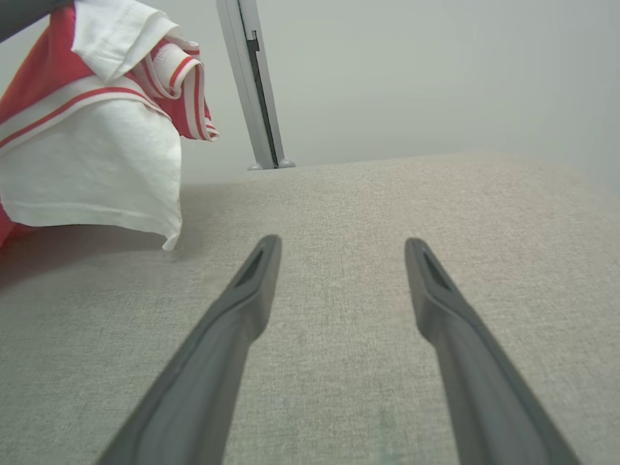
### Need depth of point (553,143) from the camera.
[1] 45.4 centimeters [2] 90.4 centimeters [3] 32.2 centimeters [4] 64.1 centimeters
[4] 64.1 centimeters

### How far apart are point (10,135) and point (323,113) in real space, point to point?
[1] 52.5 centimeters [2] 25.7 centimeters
[1] 52.5 centimeters

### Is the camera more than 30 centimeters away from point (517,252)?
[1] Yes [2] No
[2] No

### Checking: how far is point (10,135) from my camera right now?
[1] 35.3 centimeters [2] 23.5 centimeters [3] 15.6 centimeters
[2] 23.5 centimeters

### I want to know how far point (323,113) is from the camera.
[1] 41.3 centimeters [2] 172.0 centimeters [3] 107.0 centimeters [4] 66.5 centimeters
[4] 66.5 centimeters

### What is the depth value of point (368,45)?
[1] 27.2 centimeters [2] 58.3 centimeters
[2] 58.3 centimeters

